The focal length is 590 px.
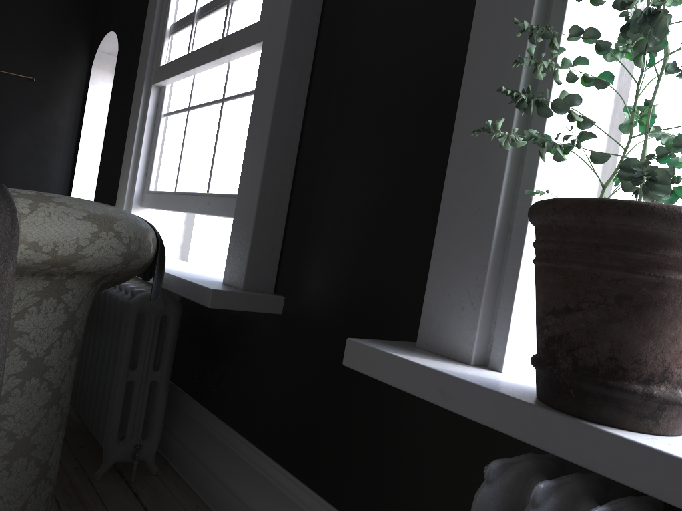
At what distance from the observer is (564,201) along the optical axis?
0.93 m

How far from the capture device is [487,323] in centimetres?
132

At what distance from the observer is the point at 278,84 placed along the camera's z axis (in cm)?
218

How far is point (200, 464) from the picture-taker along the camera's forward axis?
8.30 feet

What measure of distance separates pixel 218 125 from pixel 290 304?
1.10 meters

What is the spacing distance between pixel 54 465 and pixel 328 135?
4.72 ft

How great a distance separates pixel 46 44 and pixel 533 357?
214 inches

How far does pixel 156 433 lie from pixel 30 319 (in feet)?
3.67

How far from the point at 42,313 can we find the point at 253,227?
2.58ft

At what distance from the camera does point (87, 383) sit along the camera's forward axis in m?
2.82

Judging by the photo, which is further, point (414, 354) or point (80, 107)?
point (80, 107)

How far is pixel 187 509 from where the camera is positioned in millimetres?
2352

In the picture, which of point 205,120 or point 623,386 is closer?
point 623,386

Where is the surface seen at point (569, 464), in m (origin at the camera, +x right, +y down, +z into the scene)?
(0.48, 0.41, 1.24)

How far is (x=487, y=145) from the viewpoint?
4.40ft

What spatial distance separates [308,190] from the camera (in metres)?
2.18

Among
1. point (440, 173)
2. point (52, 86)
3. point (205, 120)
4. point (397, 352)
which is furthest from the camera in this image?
point (52, 86)

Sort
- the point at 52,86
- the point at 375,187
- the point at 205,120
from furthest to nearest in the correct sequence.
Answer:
the point at 52,86 > the point at 205,120 > the point at 375,187

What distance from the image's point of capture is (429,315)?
1417 mm

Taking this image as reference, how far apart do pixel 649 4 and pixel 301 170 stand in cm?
141

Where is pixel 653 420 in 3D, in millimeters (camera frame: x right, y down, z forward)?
(476, 234, 898)

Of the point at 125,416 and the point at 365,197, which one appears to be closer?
the point at 365,197

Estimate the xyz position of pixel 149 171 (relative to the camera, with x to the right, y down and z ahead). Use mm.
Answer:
(-1127, -565, 3475)
